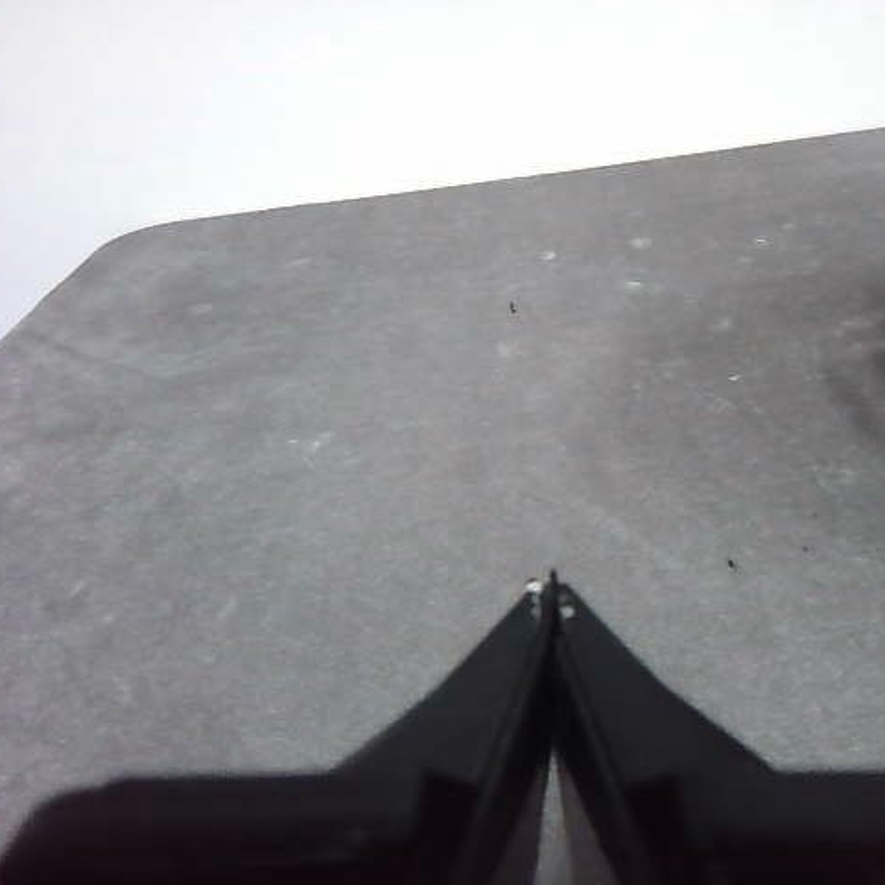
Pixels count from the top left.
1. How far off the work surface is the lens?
22.1 cm
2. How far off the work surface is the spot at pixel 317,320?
0.0 cm
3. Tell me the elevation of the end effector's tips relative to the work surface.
12.4 cm
